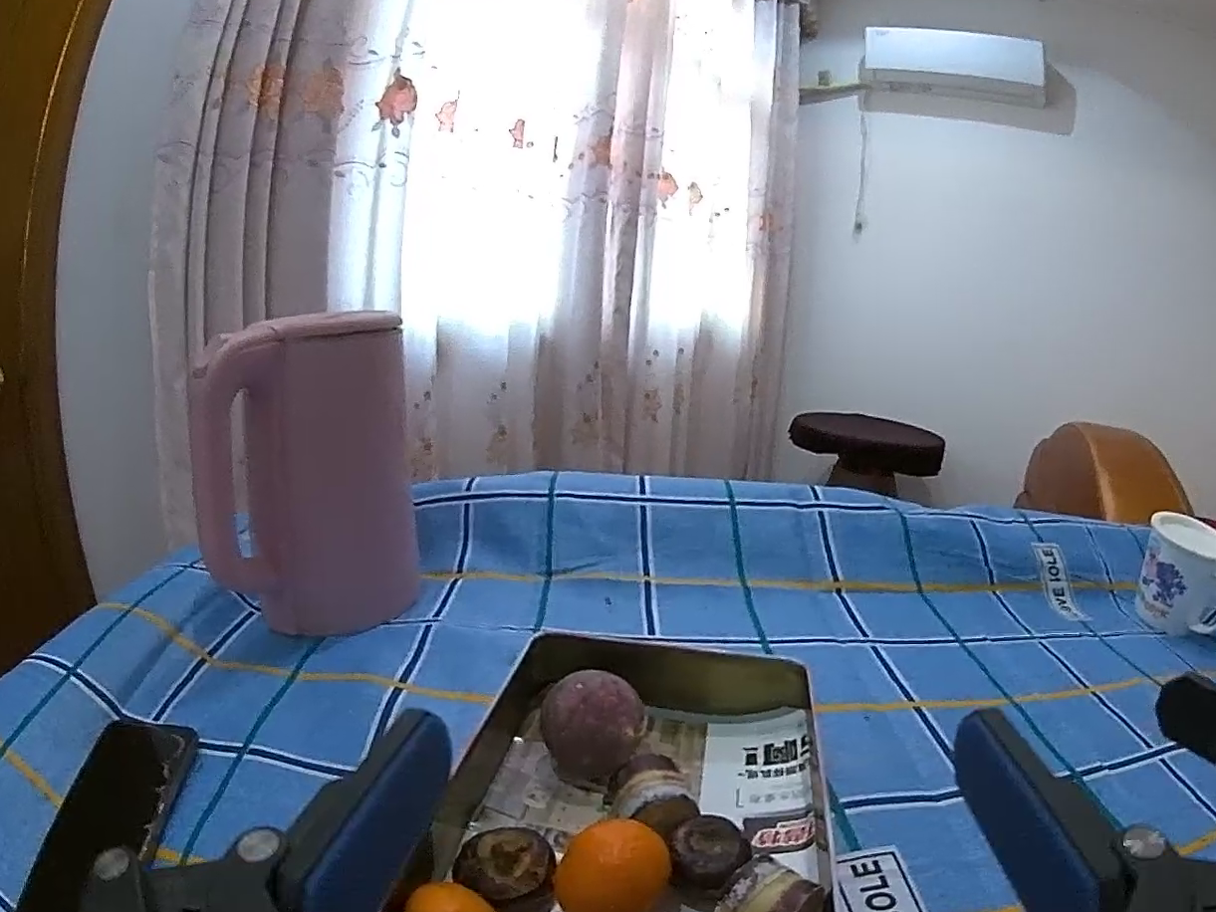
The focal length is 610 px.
Q: A curtain drawn sideways across the camera's view hides the pink kettle sooner than the round purple fruit seen at (594, 724). Was it drawn from the right or left?
a. right b. left
A: b
Q: Numbering them 1 and 2 from the left in this photo, which gets number 1, the mug or the largest orange seen at (613, 876)?
a. the mug b. the largest orange
A: b
Q: For someone being photographed and looking back at this camera, is the mug on their right or left?
a. right b. left
A: b
Q: If someone said the pink kettle is farther from the camera than the largest orange seen at (613, 876), would they be right or wrong?
a. right b. wrong
A: a
Q: If the pink kettle and the round purple fruit seen at (594, 724) were swept leftward together in the camera's view, which of the pink kettle or the round purple fruit seen at (594, 724) would be at the back, liable to be bumped from behind?
a. the round purple fruit b. the pink kettle
A: a
